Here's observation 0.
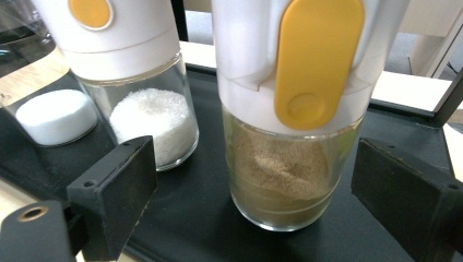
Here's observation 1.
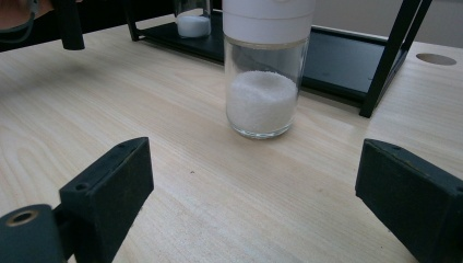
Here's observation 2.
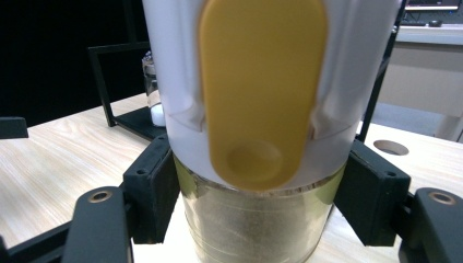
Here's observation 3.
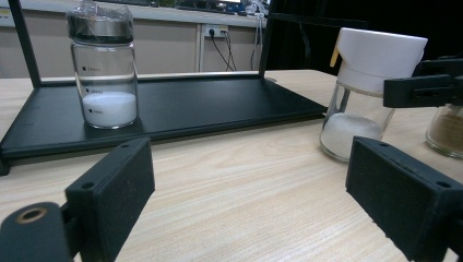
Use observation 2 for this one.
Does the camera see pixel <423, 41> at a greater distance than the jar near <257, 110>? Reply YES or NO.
YES
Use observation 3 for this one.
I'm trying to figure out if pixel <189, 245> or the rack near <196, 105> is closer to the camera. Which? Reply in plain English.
Should be pixel <189, 245>.
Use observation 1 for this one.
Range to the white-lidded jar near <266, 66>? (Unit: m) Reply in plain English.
About 0.156 metres from the camera.
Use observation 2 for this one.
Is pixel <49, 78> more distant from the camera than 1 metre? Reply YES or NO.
NO
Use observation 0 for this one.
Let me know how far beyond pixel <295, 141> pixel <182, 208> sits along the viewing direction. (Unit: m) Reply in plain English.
0.070 metres behind.
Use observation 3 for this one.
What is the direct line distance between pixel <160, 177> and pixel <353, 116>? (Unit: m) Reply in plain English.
That's roughly 0.188 metres.
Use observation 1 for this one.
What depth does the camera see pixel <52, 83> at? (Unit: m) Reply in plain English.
About 0.286 metres.
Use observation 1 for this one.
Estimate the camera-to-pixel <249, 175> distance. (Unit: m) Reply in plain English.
Its depth is about 0.170 metres.
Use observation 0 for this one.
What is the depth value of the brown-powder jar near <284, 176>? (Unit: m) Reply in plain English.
Around 0.096 metres.
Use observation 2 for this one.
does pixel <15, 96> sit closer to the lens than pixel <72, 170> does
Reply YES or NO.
NO
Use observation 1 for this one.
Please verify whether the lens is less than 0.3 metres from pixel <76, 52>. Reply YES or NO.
NO
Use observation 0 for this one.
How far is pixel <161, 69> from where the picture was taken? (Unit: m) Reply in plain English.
Its depth is about 0.124 metres.
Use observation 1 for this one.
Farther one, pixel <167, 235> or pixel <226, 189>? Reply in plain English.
Pixel <226, 189>, it's more distant.
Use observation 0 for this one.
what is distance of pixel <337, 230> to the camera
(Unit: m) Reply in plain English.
0.136 metres, roughly.
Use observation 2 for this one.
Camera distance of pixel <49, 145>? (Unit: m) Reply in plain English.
The camera is 0.378 metres from pixel <49, 145>.
